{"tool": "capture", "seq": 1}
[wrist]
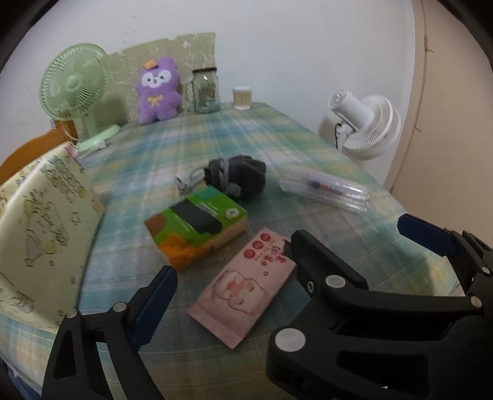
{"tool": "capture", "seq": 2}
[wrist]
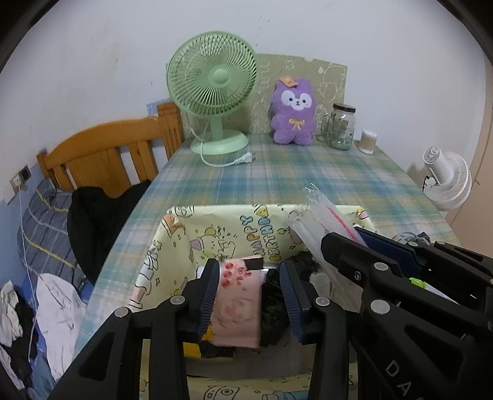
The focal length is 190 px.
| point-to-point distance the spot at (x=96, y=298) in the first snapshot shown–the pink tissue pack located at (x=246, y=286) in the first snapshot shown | 126 mm |
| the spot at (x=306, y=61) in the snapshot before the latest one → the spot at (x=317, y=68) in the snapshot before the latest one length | 52 mm |
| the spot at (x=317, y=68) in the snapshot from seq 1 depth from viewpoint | 589 mm |
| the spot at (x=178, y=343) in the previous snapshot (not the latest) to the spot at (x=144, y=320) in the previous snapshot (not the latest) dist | 49 mm |
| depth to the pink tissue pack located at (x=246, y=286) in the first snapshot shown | 114 mm |
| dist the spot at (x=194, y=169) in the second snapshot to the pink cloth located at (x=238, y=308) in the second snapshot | 357 mm |
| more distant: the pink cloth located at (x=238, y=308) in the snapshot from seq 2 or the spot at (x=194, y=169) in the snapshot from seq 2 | The spot at (x=194, y=169) in the snapshot from seq 2 |
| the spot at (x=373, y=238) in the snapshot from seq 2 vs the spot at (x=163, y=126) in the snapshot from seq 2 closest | The spot at (x=373, y=238) in the snapshot from seq 2 |
